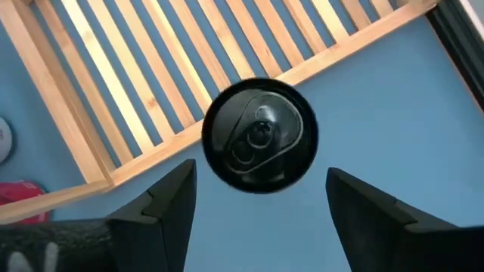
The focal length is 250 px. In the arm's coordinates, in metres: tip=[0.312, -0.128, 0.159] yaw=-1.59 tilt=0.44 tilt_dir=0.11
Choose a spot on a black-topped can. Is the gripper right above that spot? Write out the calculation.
Black-topped can: at (260, 136)
Spot straight below the gripper: (269, 177)
Offset right in the picture ≈ -0.004 m
Offset up in the picture ≈ 0.019 m
Picture right, in the arm's axes = (cos(yaw), sin(yaw)) = (cos(-1.59), sin(-1.59)) = (-0.019, -1.000)
Picture up, in the arm's axes = (-sin(yaw), cos(yaw)) = (1.000, -0.019)
Move = offset right × picture right + offset up × picture up = -0.004 × (-0.019, -1.000) + 0.019 × (1.000, -0.019) = (0.019, 0.004) m
Goal = tip + move = (0.312, -0.128) + (0.019, 0.004) = (0.331, -0.124) m
Length of the move = √(0.019² + 0.004²) = 0.019 m
Lined up (within 0.02 m)? 0.019 < 0.02, so yes
